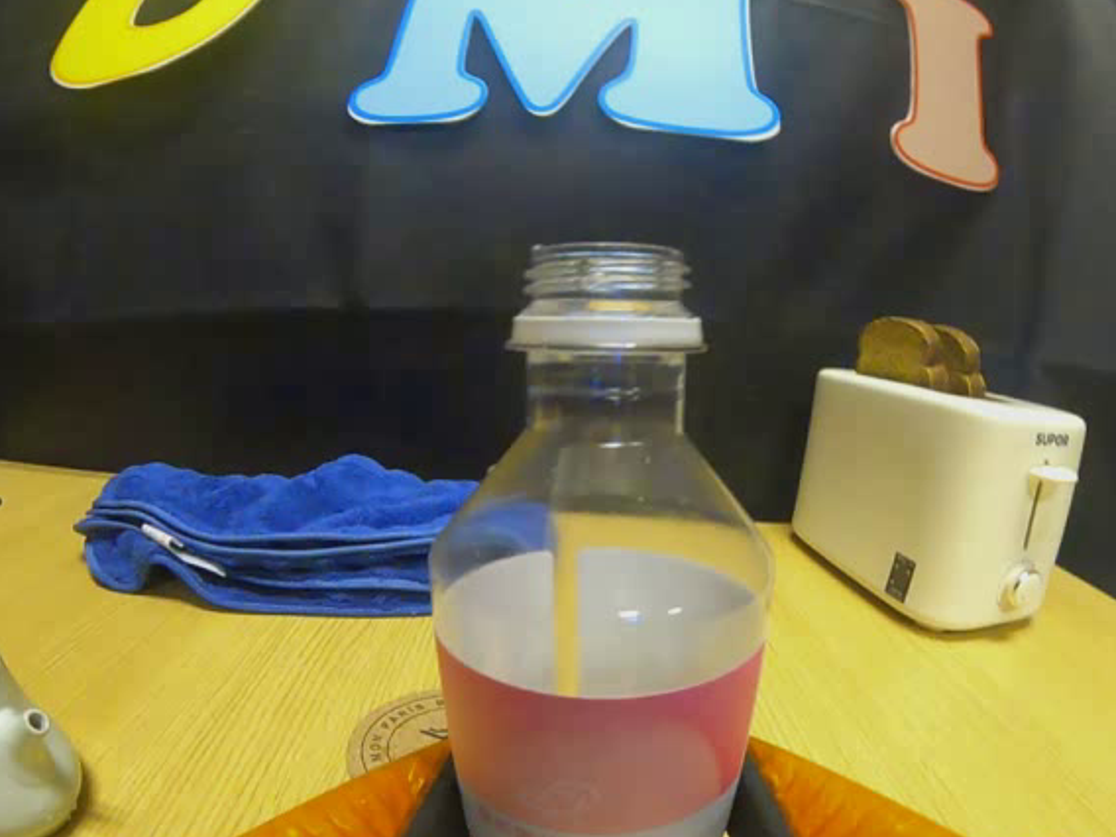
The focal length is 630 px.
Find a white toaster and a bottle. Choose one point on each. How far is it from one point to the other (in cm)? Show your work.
White toaster: at (934, 470), depth: about 32.5 cm
Bottle: at (602, 558), depth: about 9.1 cm
Offset in the image plane: about 19.5 cm
Depth offset = 32.5 - 9.1 = 23.4 cm
Total distance = sqrt(offset in the image plane^2 + depth offset^2) = sqrt(19.5^2 + 23.4^2) = 30.5 cm
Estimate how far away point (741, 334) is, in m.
0.49
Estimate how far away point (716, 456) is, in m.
0.52
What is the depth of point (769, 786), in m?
0.11
